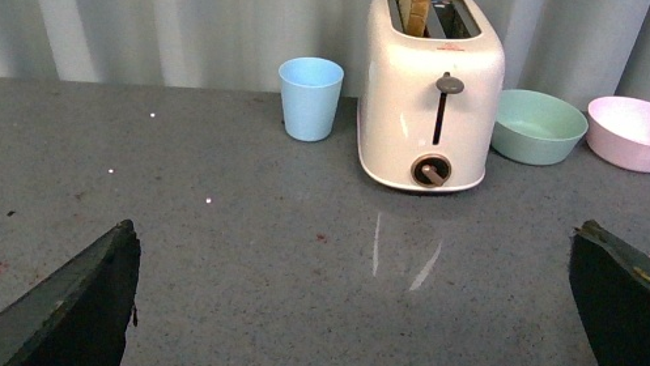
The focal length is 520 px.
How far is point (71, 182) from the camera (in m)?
0.559
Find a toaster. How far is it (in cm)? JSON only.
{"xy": [432, 86], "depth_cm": 48.1}
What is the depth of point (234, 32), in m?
0.736
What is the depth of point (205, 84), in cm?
76.8
